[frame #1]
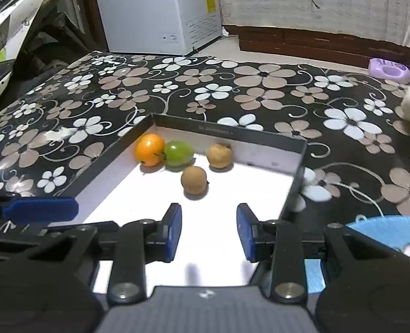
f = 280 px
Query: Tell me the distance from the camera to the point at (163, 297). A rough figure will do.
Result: about 6 centimetres
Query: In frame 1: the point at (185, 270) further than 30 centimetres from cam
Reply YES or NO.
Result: NO
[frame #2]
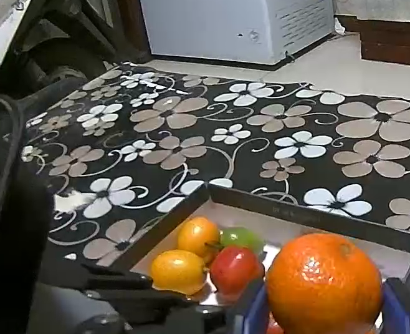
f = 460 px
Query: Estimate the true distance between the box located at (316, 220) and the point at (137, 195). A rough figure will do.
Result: about 21 centimetres
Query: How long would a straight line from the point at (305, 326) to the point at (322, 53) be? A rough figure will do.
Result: about 206 centimetres
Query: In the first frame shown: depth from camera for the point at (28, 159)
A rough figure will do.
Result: about 35 centimetres
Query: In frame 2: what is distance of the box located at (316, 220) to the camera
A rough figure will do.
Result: about 30 centimetres
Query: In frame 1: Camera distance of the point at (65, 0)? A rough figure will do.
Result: about 181 centimetres
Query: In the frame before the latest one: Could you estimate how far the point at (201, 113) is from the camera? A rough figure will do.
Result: about 38 centimetres
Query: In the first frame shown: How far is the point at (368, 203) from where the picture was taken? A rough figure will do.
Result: about 22 centimetres
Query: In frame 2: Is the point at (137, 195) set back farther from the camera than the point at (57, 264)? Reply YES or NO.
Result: YES
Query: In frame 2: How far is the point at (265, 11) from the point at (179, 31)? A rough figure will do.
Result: about 55 centimetres
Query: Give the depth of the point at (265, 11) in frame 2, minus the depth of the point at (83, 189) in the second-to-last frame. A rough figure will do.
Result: 157 centimetres
